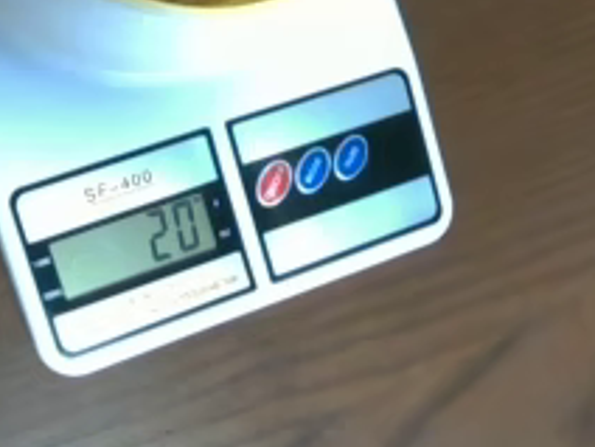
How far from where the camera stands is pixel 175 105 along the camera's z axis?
28.8cm

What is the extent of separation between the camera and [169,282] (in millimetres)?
290

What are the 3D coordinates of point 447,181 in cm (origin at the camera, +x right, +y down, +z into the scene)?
(5.4, -1.6, 34.8)

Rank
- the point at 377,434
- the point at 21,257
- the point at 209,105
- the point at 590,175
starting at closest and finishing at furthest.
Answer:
the point at 21,257
the point at 209,105
the point at 377,434
the point at 590,175

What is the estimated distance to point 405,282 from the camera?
339 mm

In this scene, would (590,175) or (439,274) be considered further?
(590,175)

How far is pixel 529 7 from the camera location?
0.36m

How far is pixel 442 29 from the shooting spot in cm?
35.1

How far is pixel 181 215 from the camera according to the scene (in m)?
0.29

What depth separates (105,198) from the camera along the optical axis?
281mm

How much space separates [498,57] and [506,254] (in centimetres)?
7.4

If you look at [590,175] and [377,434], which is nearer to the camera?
[377,434]

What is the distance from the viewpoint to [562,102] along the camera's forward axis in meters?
0.37

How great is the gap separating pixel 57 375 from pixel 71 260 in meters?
0.04

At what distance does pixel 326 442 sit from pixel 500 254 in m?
0.10

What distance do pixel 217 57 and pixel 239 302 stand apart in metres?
0.08

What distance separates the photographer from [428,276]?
1.123 feet

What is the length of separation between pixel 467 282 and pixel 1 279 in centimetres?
16.9

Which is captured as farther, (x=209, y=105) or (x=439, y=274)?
(x=439, y=274)

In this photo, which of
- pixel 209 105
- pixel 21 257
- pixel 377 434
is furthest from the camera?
pixel 377 434

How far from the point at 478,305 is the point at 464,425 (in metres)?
0.04

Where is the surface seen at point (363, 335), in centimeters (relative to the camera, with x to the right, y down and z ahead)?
(2.2, 4.0, 33.2)

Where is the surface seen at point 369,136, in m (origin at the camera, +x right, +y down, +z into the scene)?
(0.023, -0.030, 0.315)
